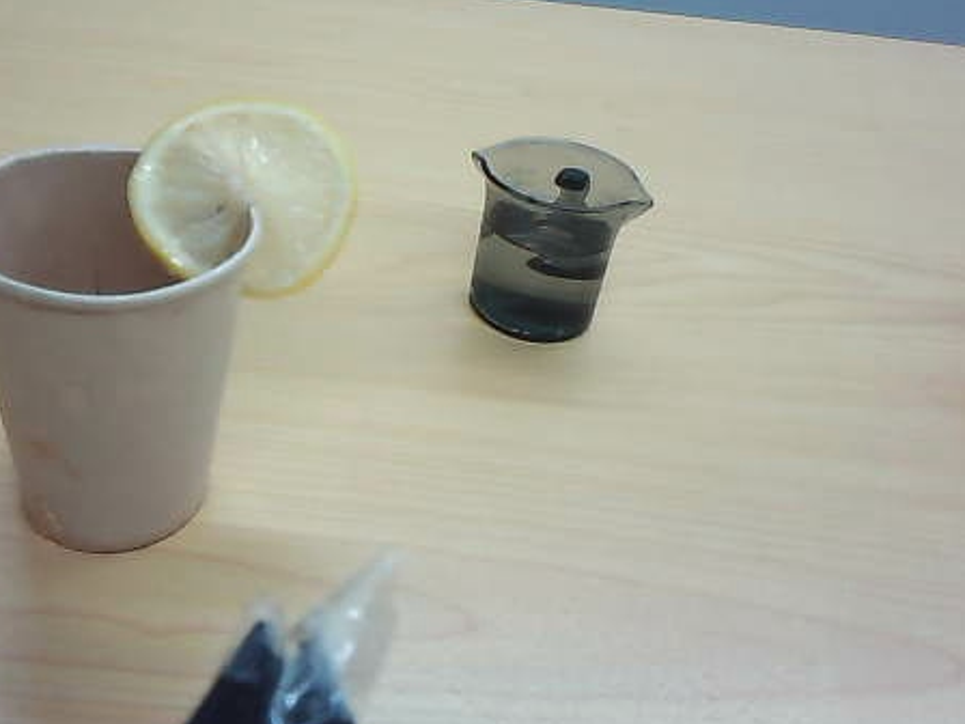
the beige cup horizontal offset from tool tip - left by 2.1 inches
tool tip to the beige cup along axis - 4.7 inches
